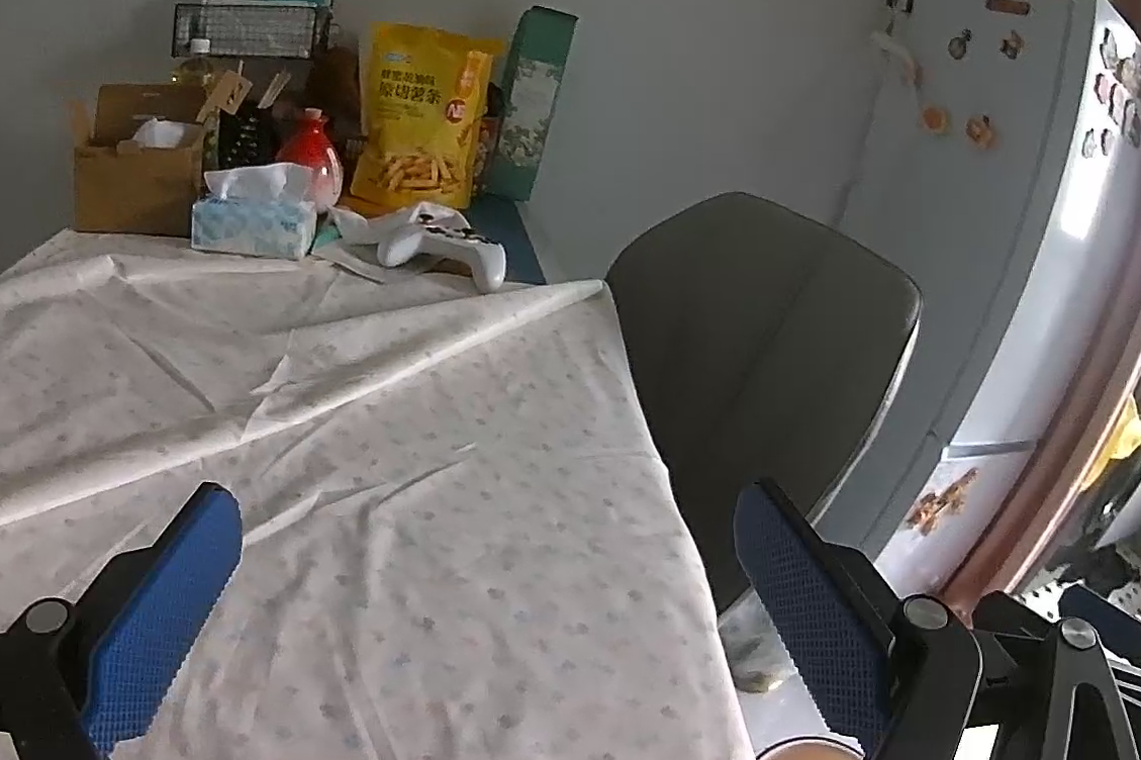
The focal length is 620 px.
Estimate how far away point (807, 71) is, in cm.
108.0
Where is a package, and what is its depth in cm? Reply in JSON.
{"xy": [544, 36], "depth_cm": 98.4}
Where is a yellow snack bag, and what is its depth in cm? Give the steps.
Pixel: (425, 78)
Edge pixels: (365, 111), (479, 127)
Size in pixels = sqrt((479 - 365)^2 + (127 - 111)^2) = 115 px
Physical size ≈ 17.6 cm
Depth = focal length * physical size / size in pixels = 620 * 17.6 / 115 = 94.9 cm
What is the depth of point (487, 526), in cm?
38.9
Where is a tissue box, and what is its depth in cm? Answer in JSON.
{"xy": [274, 228], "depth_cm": 66.3}
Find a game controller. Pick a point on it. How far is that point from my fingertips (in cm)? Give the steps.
Where the fingertips would meet: pixel (483, 475), depth ≈ 13.1 cm
Game controller: pixel (487, 261), depth ≈ 71.0 cm
Forward = object depth - fingertip depth = 71.0 - 13.1 = 57.9 cm
Right of the fingertips ≈ 0.3 cm
Down from the fingertips ≈ -9.4 cm
Straight-line distance = sqrt(forward^2 + right^2 + down^2) = sqrt(57.9^2 + 0.3^2 + (-9.4)^2) = 58.7 cm
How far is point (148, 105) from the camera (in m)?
0.668
